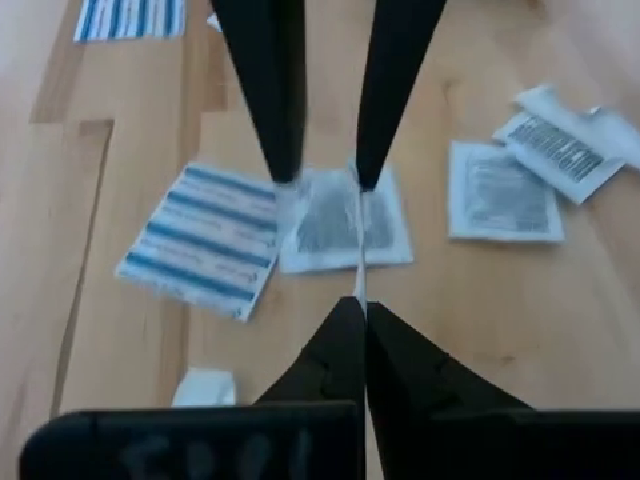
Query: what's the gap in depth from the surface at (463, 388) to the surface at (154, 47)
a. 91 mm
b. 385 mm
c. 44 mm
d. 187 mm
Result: d. 187 mm
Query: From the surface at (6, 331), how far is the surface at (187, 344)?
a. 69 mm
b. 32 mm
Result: a. 69 mm
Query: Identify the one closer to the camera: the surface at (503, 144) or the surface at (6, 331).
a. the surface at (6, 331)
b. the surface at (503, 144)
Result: a. the surface at (6, 331)
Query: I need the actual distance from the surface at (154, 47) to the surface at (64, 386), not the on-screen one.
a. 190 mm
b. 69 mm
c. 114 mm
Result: a. 190 mm
